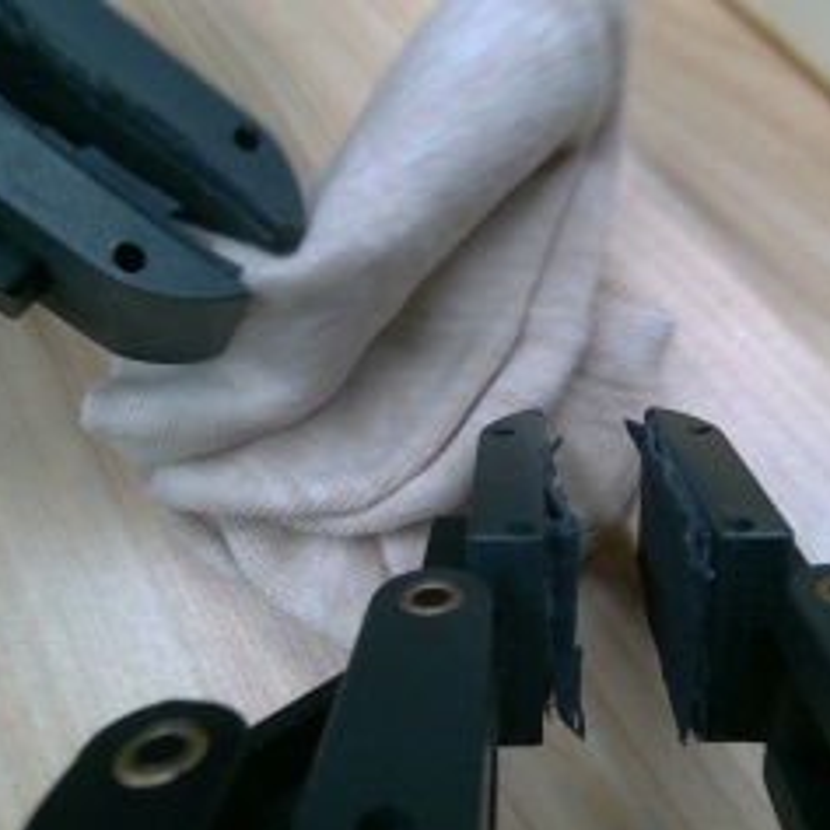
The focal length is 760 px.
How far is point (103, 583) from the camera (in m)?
0.117
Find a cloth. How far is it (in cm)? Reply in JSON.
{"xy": [439, 320], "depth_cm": 10.1}
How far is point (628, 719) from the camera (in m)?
0.105
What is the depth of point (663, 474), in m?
0.080
